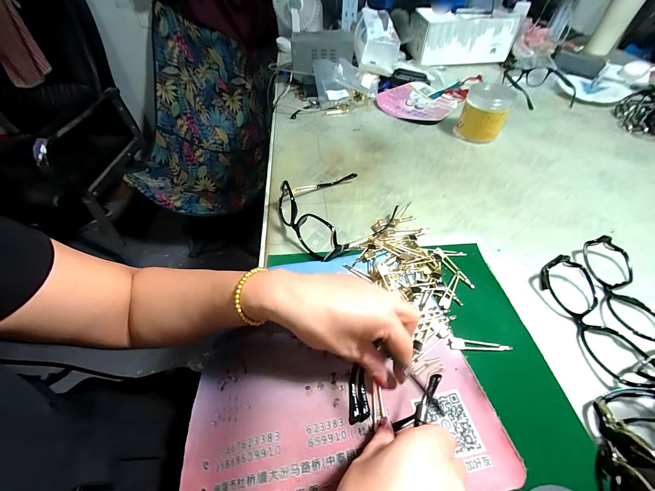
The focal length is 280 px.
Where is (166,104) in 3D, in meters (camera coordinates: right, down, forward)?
(-0.674, -0.591, 1.159)

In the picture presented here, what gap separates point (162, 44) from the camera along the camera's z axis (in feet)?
3.627

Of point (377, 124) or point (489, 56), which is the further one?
point (489, 56)

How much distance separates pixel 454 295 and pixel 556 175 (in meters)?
0.364

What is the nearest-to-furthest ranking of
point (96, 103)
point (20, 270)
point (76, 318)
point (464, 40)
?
point (20, 270) → point (76, 318) → point (464, 40) → point (96, 103)

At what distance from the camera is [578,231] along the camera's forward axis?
1.356ft

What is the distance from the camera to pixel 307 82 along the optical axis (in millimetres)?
669

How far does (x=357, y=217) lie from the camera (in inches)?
16.65

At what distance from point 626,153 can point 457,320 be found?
0.586 meters

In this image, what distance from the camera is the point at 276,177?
1.610 ft

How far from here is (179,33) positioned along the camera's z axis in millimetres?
1091

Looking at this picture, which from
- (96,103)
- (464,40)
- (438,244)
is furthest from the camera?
(96,103)

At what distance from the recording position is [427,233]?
40.2cm

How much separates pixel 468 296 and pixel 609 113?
73.5 centimetres

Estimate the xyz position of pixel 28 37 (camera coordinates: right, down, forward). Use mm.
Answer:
(-1076, -750, 999)

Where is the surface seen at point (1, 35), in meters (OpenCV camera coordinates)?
(-1.132, -0.729, 0.962)

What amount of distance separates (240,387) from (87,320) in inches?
5.97

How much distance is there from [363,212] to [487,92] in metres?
0.398

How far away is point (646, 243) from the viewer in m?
0.400

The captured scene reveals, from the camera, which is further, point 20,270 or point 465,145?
point 465,145

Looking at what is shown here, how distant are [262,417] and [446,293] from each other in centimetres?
23.9

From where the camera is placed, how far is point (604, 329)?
0.305 metres

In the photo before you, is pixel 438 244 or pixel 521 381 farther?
pixel 438 244
